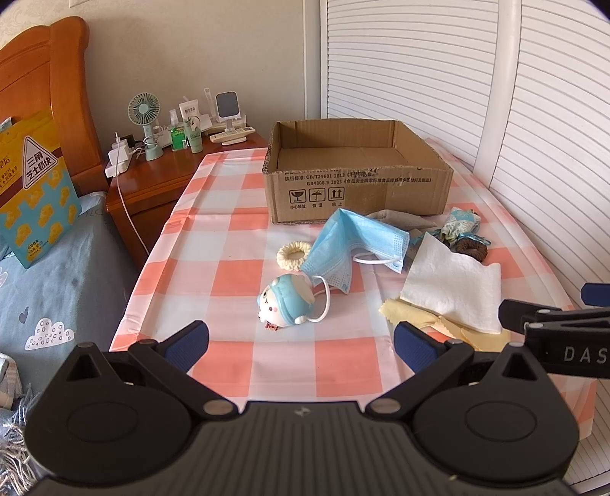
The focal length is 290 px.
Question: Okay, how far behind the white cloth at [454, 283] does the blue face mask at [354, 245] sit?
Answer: My estimate is 1.8 inches.

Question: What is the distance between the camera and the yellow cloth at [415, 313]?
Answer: About 9.8 inches from the camera.

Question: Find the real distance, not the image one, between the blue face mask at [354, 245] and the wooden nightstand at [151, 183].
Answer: approx 21.5 inches

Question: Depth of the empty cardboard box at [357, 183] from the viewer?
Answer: I'd say 13.1 inches.

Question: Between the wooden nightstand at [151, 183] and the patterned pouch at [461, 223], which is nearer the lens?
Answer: the patterned pouch

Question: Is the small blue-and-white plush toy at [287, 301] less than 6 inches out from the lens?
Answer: nope

